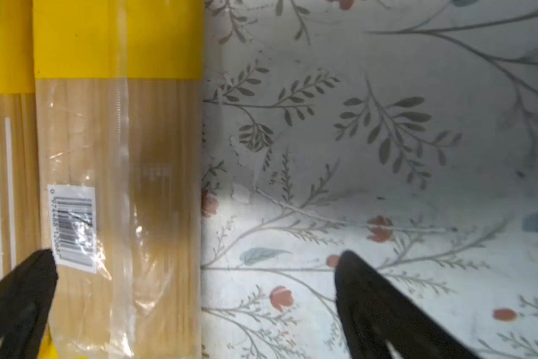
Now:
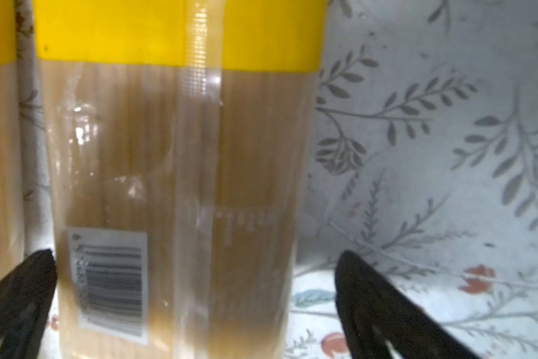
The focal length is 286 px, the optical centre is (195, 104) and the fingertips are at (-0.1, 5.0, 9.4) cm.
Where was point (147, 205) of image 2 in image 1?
[94, 168]
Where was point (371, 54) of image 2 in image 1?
[262, 64]
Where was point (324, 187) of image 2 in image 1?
[249, 162]
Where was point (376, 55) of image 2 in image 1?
[265, 65]
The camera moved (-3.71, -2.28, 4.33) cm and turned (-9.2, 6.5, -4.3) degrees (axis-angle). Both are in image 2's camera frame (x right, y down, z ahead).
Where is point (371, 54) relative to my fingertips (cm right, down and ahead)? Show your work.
In image 1: (262, 64)
Lens distortion: small
With the camera's turn undone = (262, 64) rotated by (9.2, -6.5, 4.3) degrees = (235, 21)
Parallax in x = 235 - 371 = -136 px
Pixels from centre = 235 - 195 = 40 px
Depth = (focal length * move right - pixels from centre * move ahead) / parallax = (286 * (-3.71) - 40 * 4.33) / (-136) = (-1061.06 - 173.2) / (-136) = -1234.26 / (-136) = 9.1 cm
Right of the camera = (x - centre x) * depth / focal length = (371 - 195) * 9.1 / 286 = 5.6 cm
Down from the camera = (y - centre y) * depth / focal length = (54 - 104) * 9.1 / 286 = -1.6 cm
From the fingertips = (right, down, depth) - fingertips = (5.6, -1.6, 9.1) - (-0.1, 5.0, 9.4) = (5.7, -6.6, -0.3) cm
Between the fingers? no
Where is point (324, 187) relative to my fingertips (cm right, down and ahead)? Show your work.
In image 1: (249, 162)
Lens distortion: small
With the camera's turn undone = (249, 162) rotated by (9.2, -6.5, 4.3) degrees = (213, 117)
Parallax in x = 213 - 324 = -111 px
Pixels from centre = 213 - 195 = 18 px
Depth = (focal length * move right - pixels from centre * move ahead) / parallax = (286 * (-3.71) - 18 * 4.33) / (-111) = (-1061.06 - 77.94) / (-111) = -1139 / (-111) = 10.3 cm
Right of the camera: about 4.7 cm
Down from the camera: about 2.8 cm
From the fingertips = (right, down, depth) - fingertips = (4.7, 2.8, 10.3) - (-0.1, 5.0, 9.4) = (4.8, -2.2, 0.9) cm
Between the fingers? no
